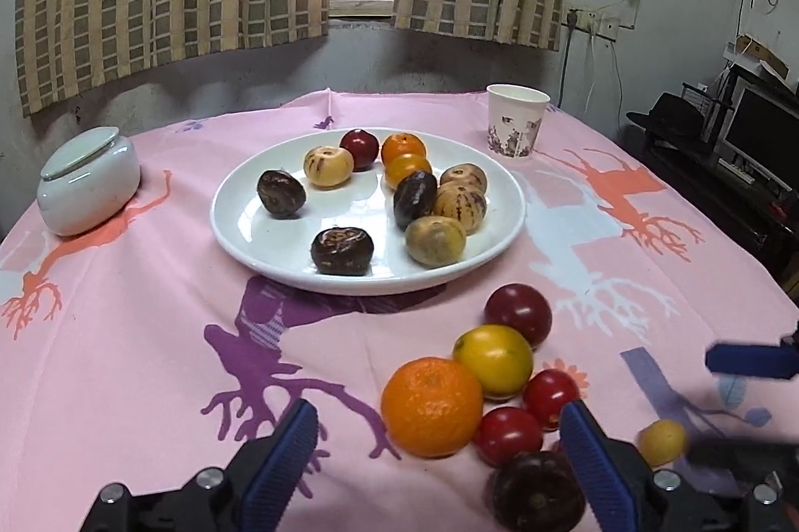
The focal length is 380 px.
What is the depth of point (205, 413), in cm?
16.6
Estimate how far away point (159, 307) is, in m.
0.21
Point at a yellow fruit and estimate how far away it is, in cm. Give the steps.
Location: (493, 360)
Edge pixels: (472, 328), (522, 388)
Apparent size = √((522 − 472)² + (388 − 328)²) = 78 px
True size ≈ 3.9 cm
Depth = focal length × true size / apparent size = 380 × 3.9 / 78 = 19.0 cm
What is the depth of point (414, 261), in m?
0.26
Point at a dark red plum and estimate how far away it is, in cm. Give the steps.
Location: (519, 314)
Edge pixels: (490, 296), (551, 326)
Apparent size = √((551 − 490)² + (326 − 296)²) = 68 px
True size ≈ 4.0 cm
Depth = focal length × true size / apparent size = 380 × 4.0 / 68 = 22.4 cm
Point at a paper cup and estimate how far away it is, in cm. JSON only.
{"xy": [516, 122], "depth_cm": 37.3}
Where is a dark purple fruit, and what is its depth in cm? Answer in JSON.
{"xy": [537, 502], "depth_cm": 13.6}
